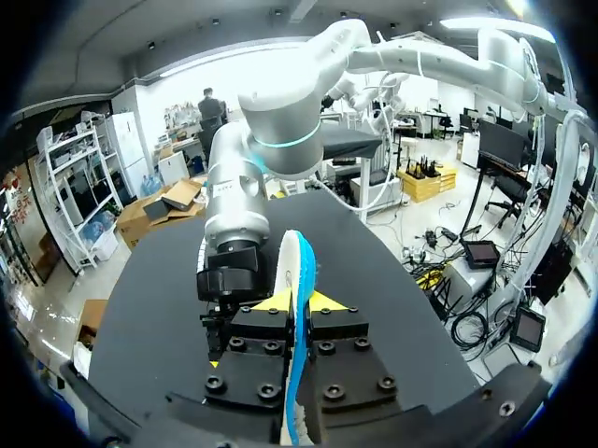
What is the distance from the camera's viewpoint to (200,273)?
0.581ft

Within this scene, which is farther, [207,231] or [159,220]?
[159,220]

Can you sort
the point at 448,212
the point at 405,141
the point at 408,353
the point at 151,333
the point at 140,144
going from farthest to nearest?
the point at 140,144, the point at 405,141, the point at 448,212, the point at 151,333, the point at 408,353

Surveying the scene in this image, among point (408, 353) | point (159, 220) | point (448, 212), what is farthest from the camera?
point (448, 212)

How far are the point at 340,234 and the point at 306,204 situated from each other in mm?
161

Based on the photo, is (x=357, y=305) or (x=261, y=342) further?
(x=357, y=305)

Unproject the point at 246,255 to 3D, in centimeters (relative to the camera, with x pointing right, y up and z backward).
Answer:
(-6.6, -4.4, -23.0)

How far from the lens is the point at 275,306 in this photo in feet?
0.295

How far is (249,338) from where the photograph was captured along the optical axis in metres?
0.071

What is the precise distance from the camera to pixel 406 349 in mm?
196

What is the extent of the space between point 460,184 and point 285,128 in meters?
3.045

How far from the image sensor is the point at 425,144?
13.261ft

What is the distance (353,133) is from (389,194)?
2.232 feet

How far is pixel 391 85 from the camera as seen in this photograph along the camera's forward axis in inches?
37.85

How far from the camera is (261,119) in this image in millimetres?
219

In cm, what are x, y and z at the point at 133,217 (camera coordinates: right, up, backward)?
(-132.1, 0.6, -114.1)

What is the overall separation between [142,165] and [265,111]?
4.319 metres

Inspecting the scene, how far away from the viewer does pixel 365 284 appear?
306 millimetres

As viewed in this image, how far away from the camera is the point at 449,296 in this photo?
29.97 inches

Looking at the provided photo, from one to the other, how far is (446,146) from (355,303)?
5.636 meters

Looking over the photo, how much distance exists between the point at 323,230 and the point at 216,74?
4.610 m

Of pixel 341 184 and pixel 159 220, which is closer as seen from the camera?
pixel 159 220

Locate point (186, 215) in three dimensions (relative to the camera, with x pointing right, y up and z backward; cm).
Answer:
(-71.9, 2.3, -109.4)
